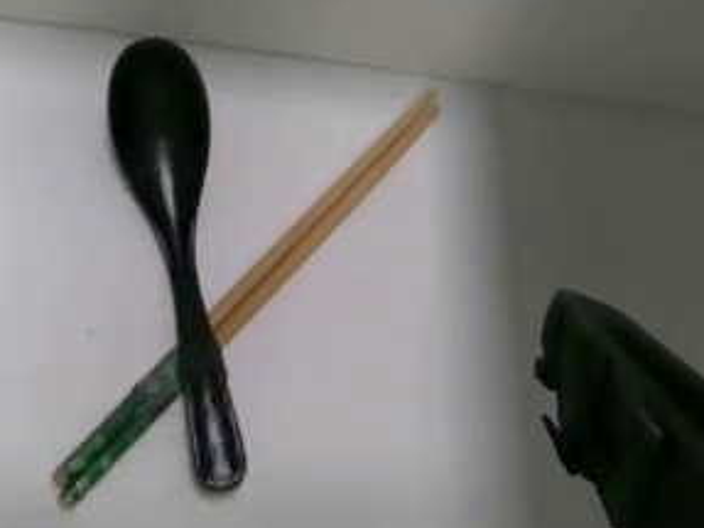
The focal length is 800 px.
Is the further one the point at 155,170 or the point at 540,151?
the point at 540,151

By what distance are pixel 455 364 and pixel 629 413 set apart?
229 millimetres

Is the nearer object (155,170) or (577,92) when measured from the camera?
(155,170)

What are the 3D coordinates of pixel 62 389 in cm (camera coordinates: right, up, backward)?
(-10.5, -4.5, -27.4)

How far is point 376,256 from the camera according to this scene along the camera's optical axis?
1.094 ft

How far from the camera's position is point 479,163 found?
36.3 centimetres

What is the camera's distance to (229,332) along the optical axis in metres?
0.300

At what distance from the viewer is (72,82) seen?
308 millimetres

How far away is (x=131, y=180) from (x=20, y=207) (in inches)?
1.70

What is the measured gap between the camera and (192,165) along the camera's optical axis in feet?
0.996

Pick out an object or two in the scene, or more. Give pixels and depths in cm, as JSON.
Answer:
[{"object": "black spoon", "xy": [182, 261], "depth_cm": 29.8}]

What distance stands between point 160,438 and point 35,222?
0.094 meters

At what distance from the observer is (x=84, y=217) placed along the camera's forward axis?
11.62 inches

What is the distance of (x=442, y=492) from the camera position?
12.40 inches

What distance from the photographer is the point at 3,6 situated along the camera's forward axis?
294 millimetres

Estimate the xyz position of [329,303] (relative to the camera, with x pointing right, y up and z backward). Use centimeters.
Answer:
(-1.0, -1.6, -32.0)

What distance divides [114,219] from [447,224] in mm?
138
